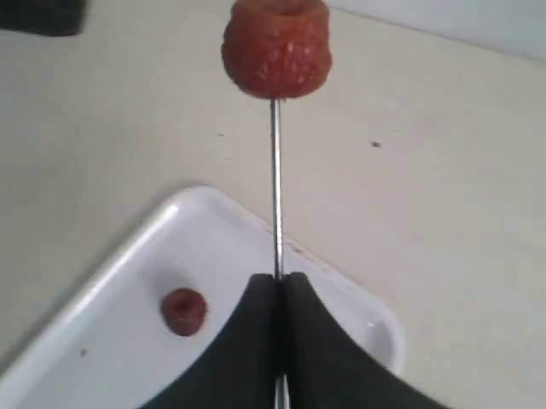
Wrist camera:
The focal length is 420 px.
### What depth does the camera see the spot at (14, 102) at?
The depth is 44.5 cm.

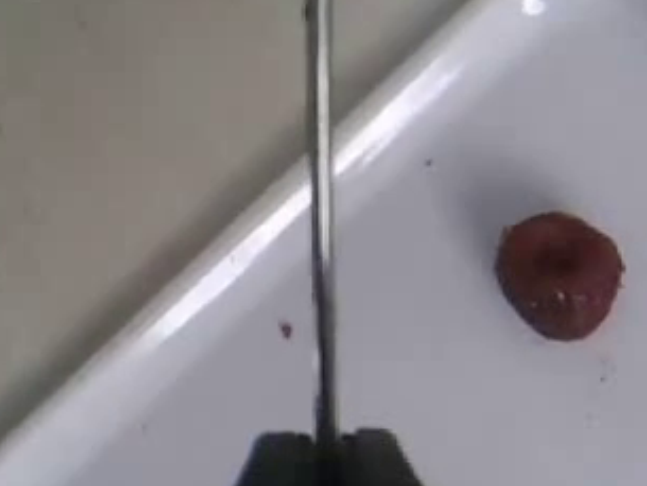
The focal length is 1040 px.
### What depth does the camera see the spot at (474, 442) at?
The depth is 24.9 cm.

